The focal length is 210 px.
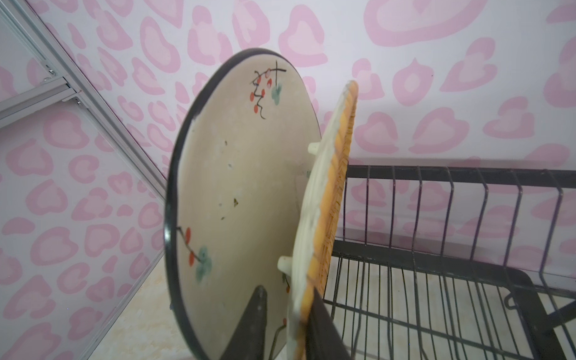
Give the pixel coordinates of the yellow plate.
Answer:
[337, 165]

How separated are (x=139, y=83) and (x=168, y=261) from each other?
1.438 ft

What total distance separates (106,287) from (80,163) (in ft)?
0.936

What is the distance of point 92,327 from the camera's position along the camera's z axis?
1.588 ft

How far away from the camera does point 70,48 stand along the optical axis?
38.1 centimetres

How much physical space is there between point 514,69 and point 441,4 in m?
0.096

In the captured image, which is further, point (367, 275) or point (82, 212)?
point (82, 212)

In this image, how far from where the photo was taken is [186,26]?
29.0 centimetres

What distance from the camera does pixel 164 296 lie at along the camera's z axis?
1.535 ft

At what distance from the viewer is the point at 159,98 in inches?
15.48

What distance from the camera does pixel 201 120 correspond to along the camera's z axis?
0.084 m

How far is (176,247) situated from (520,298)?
1.418 ft

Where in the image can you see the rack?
[446, 175]

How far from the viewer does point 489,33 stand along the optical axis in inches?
7.85

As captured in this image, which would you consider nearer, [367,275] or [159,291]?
[367,275]

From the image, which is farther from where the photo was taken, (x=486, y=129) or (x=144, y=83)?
(x=144, y=83)

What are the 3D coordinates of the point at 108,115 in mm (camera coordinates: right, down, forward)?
(-402, -136, 457)

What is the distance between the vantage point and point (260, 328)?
0.236ft

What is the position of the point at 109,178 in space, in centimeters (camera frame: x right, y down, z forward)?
(-43.2, -0.4, 49.5)
